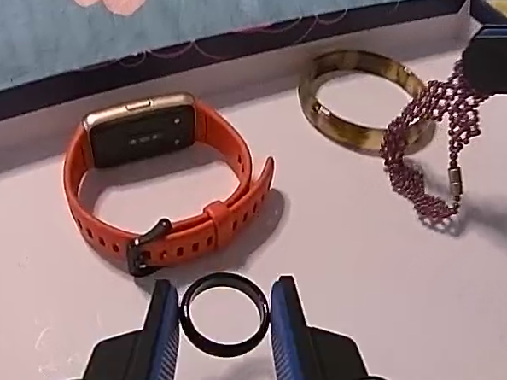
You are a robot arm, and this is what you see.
Question: To get the orange watch out of the picture by the longest sideways route, do I slide it right or left?
Answer: Right.

Question: Reading the photo left to right like a line of English text, do you come to the orange watch after or before the photo's centre?
Answer: Before.

